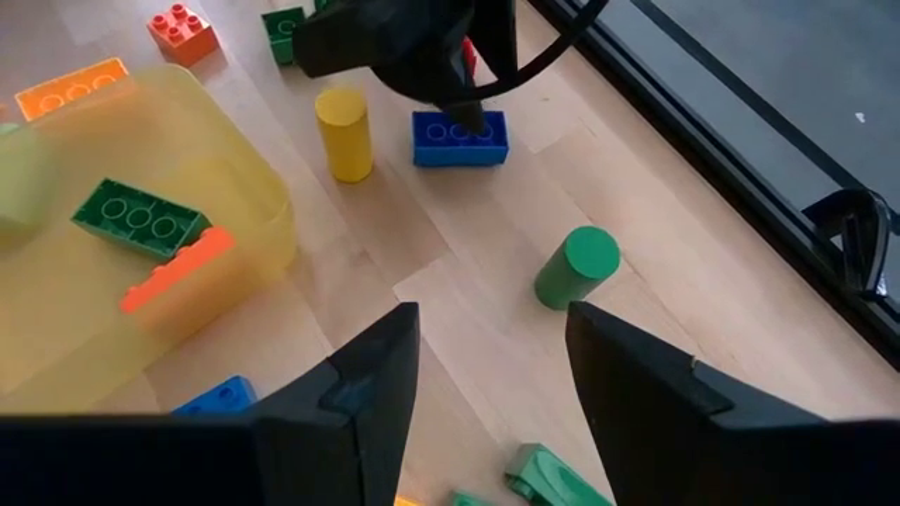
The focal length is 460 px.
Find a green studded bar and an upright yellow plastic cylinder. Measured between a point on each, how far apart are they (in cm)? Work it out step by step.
Green studded bar: pixel (138, 218), depth ≈ 26.6 cm
Upright yellow plastic cylinder: pixel (345, 134), depth ≈ 26.4 cm
Difference in the image plane ≈ 13.2 cm
Depth difference = 26.6 - 26.4 = 0.2 cm
Straight-line distance = √(difference in the image plane² + depth difference²) = √(13.2² + 0.2²) = 13.2 cm
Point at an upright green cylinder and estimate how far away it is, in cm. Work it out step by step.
Pixel: (577, 267)
Edges: (557, 249), (595, 288)
Size in the image = √((595 - 557)² + (288 - 249)²) = 54 px
Physical size ≈ 2.9 cm
Depth = focal length × physical size / size in the image = 460 × 2.9 / 54 = 24.7 cm
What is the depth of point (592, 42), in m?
0.366
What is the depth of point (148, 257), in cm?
27.6
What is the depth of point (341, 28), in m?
0.170
